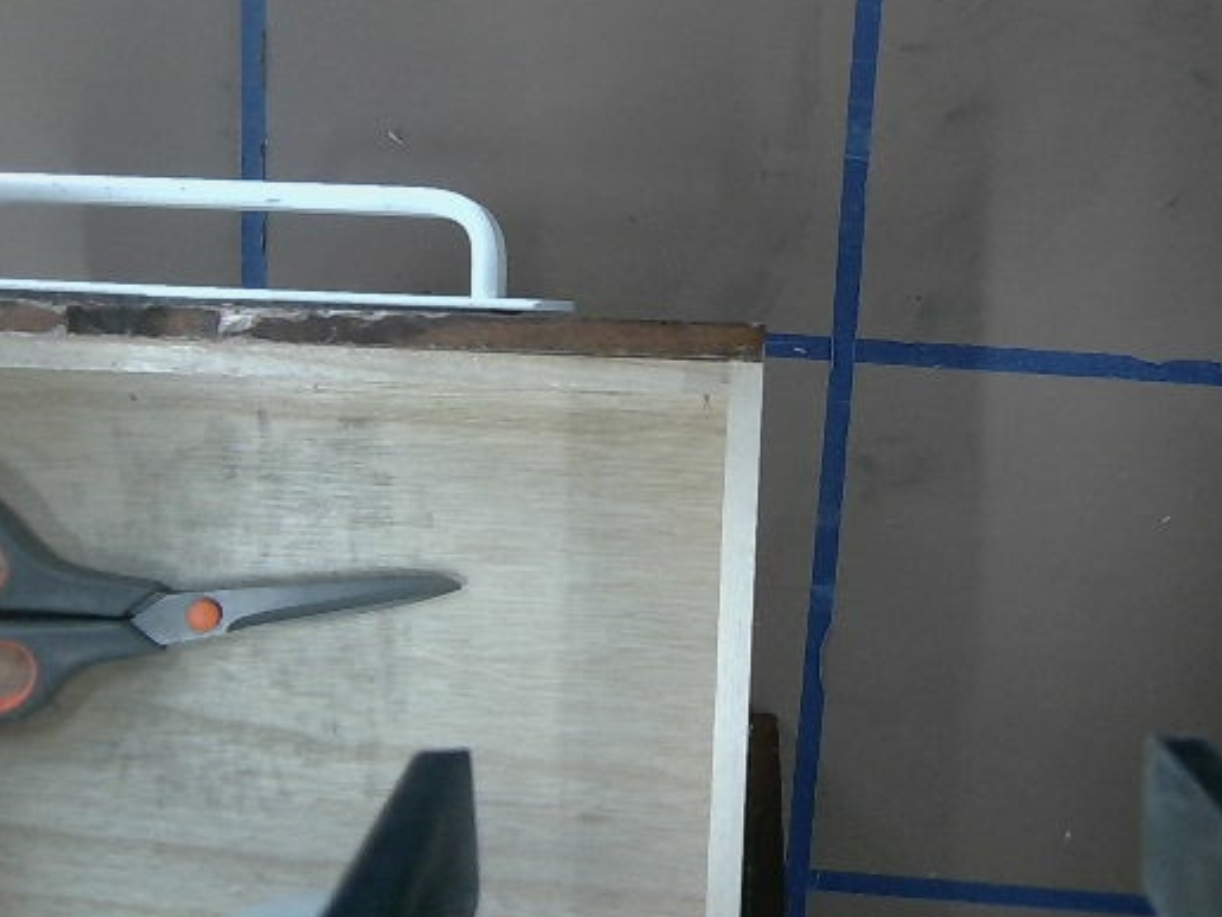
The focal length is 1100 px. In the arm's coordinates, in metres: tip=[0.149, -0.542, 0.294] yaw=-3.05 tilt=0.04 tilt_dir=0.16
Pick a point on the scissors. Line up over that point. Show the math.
Scissors: pixel (171, 612)
Spot straight below the gripper: (783, 432)
Error right in the picture ~ -0.193 m
Error up in the picture ~ -0.033 m
Picture right, in the arm's axes = (cos(yaw), sin(yaw)) = (cos(-3.05), sin(-3.05)) = (-0.996, -0.091)
Picture up, in the arm's axes = (-sin(yaw), cos(yaw)) = (0.091, -0.996)
Move = error right * picture right + error up * picture up = -0.193 * (-0.996, -0.091) + (-0.033) * (0.091, -0.996) = (0.189, 0.050) m
Goal = tip + move = (0.149, -0.542) + (0.189, 0.050) = (0.338, -0.492) m
Length of the move = sqrt(0.189**2 + 0.050**2) = 0.196 m
Already lined up (within 0.02 m)? 0.196 >= 0.02, so no
